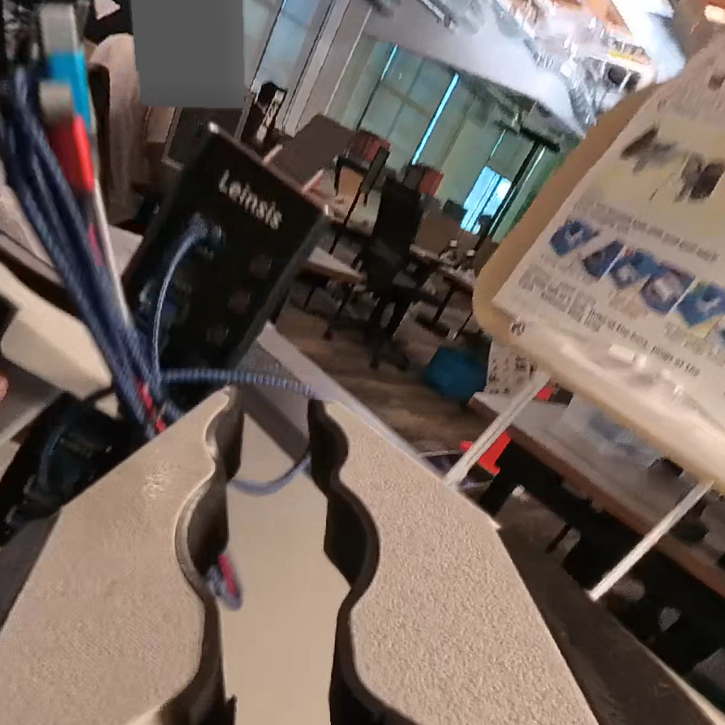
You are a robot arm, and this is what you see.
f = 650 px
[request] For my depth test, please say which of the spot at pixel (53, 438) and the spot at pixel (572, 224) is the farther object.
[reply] My answer is the spot at pixel (572, 224).
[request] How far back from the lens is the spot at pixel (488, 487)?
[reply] About 216.0 cm.
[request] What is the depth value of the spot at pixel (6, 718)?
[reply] Somewhere near 5.9 cm.
